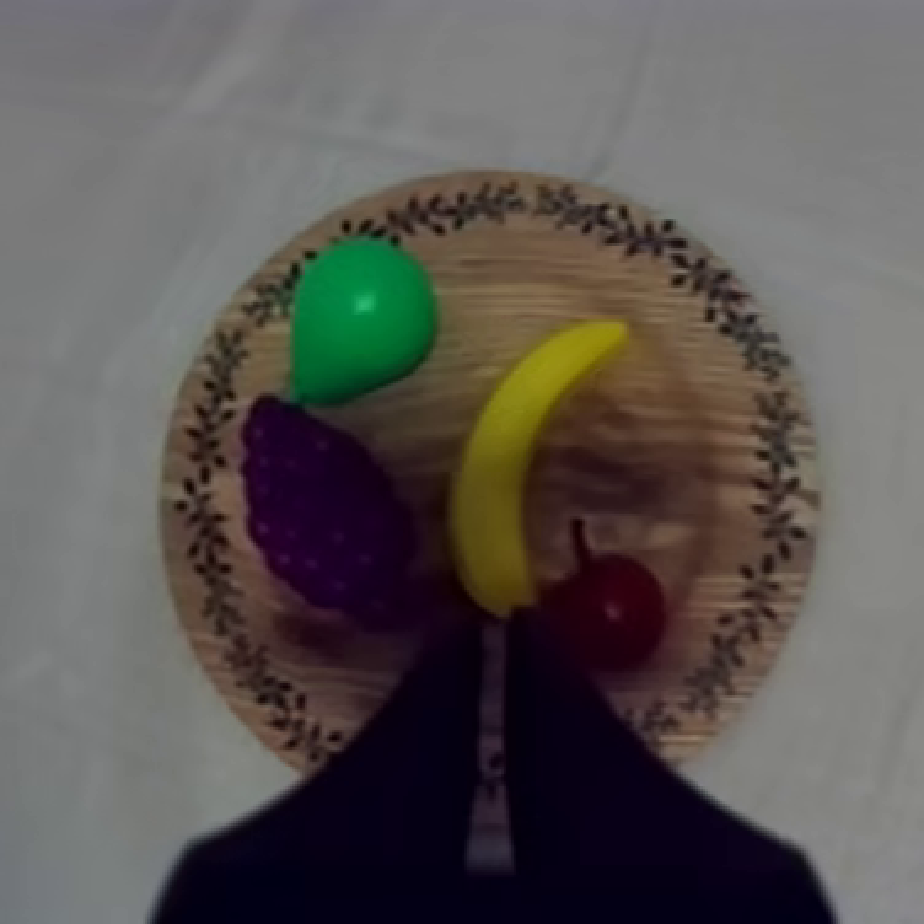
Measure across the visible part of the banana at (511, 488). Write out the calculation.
True size ≈ 12.5 cm
Endpoints: (472, 595), (571, 325)
Size in pixels = √((571 − 472)² + (595 − 325)²) = 288 px
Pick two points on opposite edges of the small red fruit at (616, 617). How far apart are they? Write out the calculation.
True size ≈ 4.9 cm
Endpoints: (560, 580), (656, 644)
Size in pixels = √((656 − 560)² + (644 − 580)²) = 115 px
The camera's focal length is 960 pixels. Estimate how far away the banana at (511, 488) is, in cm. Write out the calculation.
Distance = focal length × true size ÷ size in pixels = 960 × 12.5 ÷ 288 = 41.7 cm
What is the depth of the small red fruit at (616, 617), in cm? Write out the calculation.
Distance = focal length × true size ÷ size in pixels = 960 × 4.9 ÷ 115 = 40.9 cm
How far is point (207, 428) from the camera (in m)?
0.443
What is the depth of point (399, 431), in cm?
44.4
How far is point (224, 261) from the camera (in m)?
0.466
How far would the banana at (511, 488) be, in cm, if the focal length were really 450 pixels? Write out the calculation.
Distance = focal length × true size ÷ size in pixels = 450 × 12.5 ÷ 288 = 19.5 cm
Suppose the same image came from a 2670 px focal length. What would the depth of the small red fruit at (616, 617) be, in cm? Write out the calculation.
Distance = focal length × true size ÷ size in pixels = 2670 × 4.9 ÷ 115 = 113.8 cm
